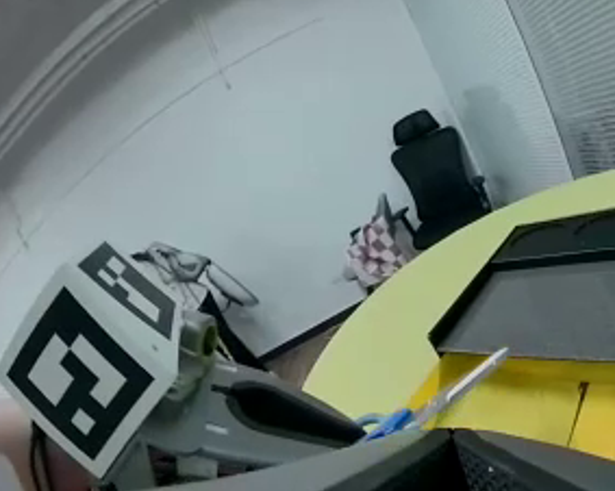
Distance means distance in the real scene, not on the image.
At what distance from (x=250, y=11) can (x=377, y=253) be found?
1979mm

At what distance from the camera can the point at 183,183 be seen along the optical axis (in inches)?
105.30

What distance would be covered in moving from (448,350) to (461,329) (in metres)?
0.032

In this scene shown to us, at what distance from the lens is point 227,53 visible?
2394 mm

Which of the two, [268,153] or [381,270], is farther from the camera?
[268,153]

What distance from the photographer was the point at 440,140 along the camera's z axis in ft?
6.681

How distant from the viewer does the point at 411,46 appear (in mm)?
2070

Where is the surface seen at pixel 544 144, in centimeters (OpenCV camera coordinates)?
(92.7, -44.6, 107.5)

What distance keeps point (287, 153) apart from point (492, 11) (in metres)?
1.673

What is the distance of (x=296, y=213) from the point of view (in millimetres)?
2546

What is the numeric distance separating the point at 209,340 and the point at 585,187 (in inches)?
31.03

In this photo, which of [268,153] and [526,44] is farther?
[268,153]

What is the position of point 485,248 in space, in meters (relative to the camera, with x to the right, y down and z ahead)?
(0.355, 0.005, 0.600)

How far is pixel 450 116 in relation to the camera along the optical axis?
2.107m

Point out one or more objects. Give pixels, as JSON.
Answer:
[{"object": "scissors", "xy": [448, 392]}]

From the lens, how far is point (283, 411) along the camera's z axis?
21.4cm

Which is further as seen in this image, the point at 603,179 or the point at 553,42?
the point at 553,42

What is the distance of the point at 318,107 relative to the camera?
2332 millimetres
